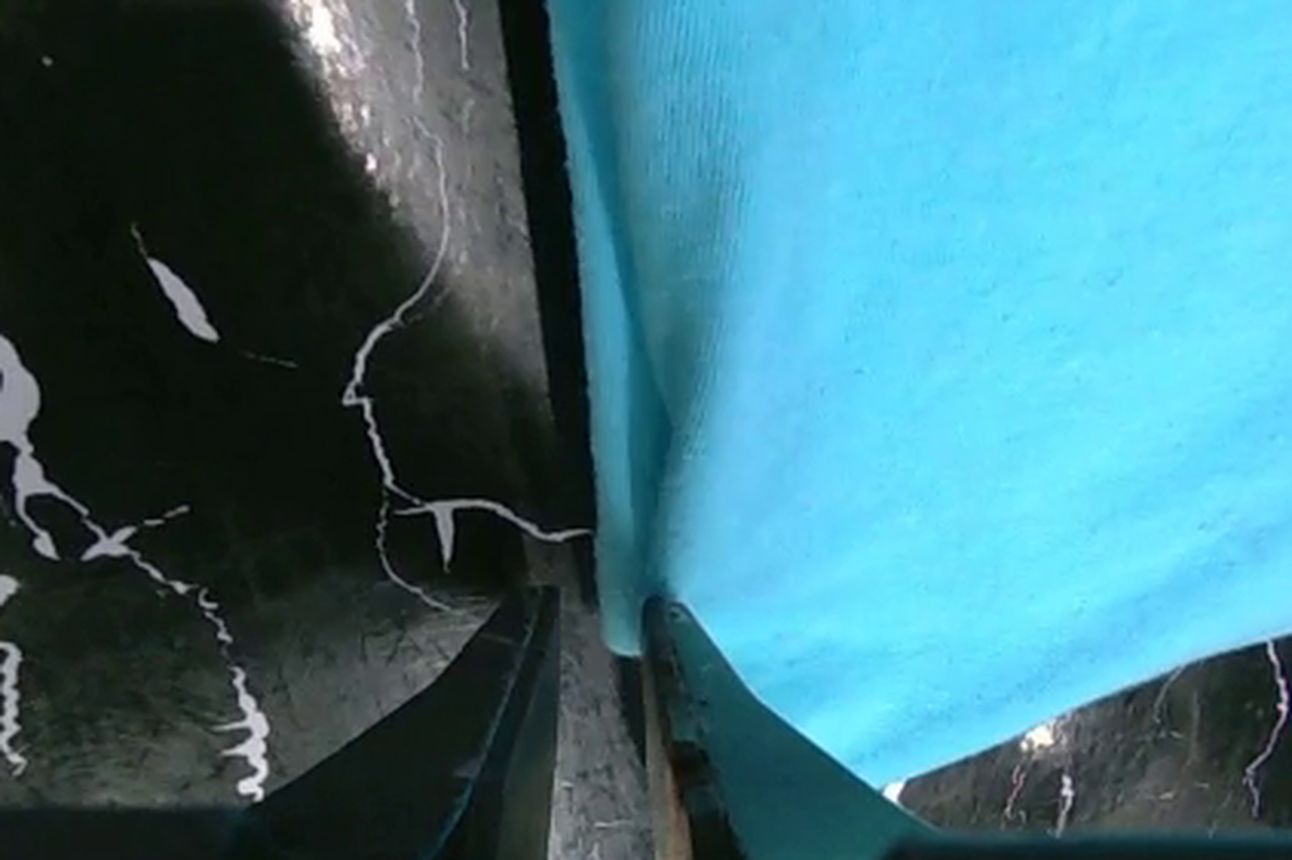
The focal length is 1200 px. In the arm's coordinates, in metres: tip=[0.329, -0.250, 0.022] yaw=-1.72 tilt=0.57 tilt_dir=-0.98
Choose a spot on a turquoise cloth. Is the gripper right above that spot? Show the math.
Turquoise cloth: pixel (1076, 108)
Spot straight below the gripper: (583, 605)
Error right in the picture ~ 0.050 m
Error up in the picture ~ 0.062 m
Picture right, in the arm's axes = (cos(yaw), sin(yaw)) = (cos(-1.72), sin(-1.72)) = (-0.149, -0.989)
Picture up, in the arm's axes = (-sin(yaw), cos(yaw)) = (0.989, -0.149)
Move = error right * picture right + error up * picture up = 0.050 * (-0.149, -0.989) + 0.062 * (0.989, -0.149) = (0.054, -0.059) m
Goal = tip + move = (0.329, -0.250) + (0.054, -0.059) = (0.383, -0.309) m
Distance to move = sqrt(0.054**2 + (-0.059)**2) = 0.080 m
Lined up (within 0.02 m)? 0.080 >= 0.02, so no
